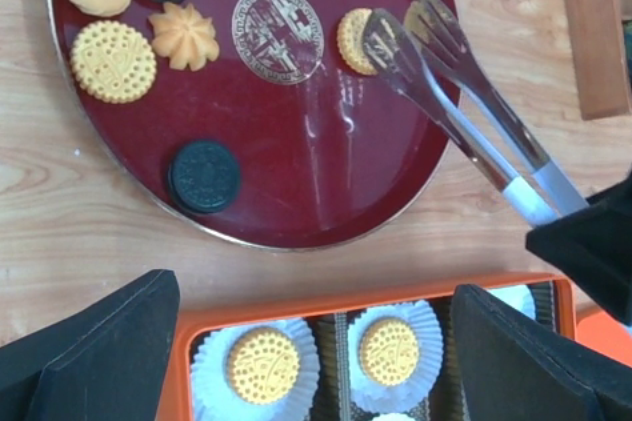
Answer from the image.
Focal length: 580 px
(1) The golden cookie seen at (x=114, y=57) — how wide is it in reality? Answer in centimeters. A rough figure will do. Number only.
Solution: 5
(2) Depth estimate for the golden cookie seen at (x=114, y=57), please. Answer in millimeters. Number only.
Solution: 335
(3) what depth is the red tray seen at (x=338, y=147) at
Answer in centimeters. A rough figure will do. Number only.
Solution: 42
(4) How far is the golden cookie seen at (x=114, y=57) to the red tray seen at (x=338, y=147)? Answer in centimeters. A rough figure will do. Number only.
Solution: 16
